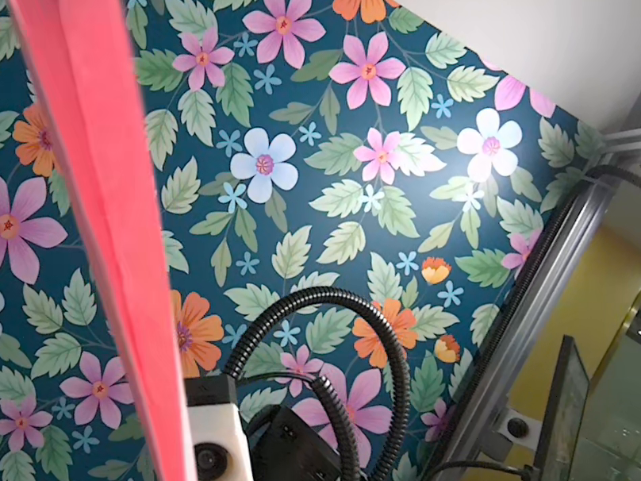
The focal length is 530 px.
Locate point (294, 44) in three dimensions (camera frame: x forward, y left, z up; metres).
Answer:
(0.686, 0.039, 0.232)

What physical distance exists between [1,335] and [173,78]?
378 mm

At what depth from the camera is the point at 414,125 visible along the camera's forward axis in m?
0.733

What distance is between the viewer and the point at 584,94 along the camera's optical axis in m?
0.792

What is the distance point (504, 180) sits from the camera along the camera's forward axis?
2.525ft

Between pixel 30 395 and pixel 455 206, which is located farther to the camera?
pixel 455 206

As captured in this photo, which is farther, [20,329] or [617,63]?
[617,63]

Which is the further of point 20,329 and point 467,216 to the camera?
point 467,216

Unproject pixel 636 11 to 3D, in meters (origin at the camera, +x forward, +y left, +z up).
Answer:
(0.805, -0.394, 0.277)

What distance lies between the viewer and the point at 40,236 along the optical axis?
61.4 centimetres

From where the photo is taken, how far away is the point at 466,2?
2.436ft

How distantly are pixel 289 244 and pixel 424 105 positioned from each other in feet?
0.796

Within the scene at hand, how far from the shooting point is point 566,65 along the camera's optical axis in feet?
2.568

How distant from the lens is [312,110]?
27.45 inches

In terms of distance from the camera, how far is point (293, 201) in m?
0.698

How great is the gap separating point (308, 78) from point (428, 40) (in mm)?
161

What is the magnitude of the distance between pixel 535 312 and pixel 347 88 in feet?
1.201
